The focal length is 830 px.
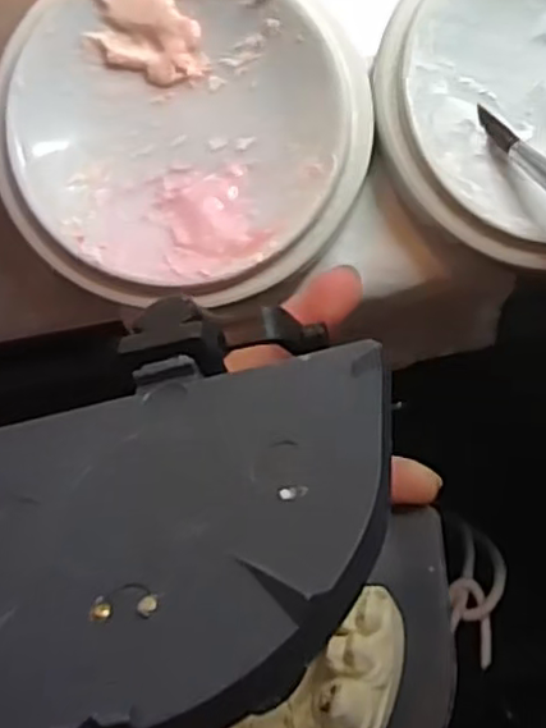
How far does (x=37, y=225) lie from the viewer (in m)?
0.200

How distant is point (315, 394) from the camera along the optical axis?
0.418ft

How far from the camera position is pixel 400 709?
0.157 meters

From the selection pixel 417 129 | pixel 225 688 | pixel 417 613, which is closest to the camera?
pixel 225 688

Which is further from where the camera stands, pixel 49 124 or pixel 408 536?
pixel 49 124

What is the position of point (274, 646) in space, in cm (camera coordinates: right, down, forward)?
(0.0, 3.2, 9.9)

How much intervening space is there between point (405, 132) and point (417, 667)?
11.7cm

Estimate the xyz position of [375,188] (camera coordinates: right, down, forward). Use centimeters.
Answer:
(2.7, -4.6, 21.3)

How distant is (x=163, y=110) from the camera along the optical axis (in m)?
0.207

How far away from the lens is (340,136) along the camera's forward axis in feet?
0.635

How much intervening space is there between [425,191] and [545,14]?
5.8 cm

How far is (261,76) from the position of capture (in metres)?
0.202

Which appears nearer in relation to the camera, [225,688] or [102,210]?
[225,688]

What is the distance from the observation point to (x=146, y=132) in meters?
0.208

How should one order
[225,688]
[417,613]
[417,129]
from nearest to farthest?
[225,688] < [417,613] < [417,129]

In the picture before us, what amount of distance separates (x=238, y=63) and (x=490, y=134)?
2.61 inches

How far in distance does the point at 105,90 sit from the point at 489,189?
0.325ft

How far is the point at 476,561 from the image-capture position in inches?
17.71

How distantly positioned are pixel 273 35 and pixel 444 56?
0.043 meters

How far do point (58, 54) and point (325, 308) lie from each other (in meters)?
0.092

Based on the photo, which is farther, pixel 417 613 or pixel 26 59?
pixel 26 59

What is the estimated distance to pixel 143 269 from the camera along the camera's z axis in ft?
0.652

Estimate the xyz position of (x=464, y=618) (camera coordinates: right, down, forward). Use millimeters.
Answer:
(98, 128, 429)
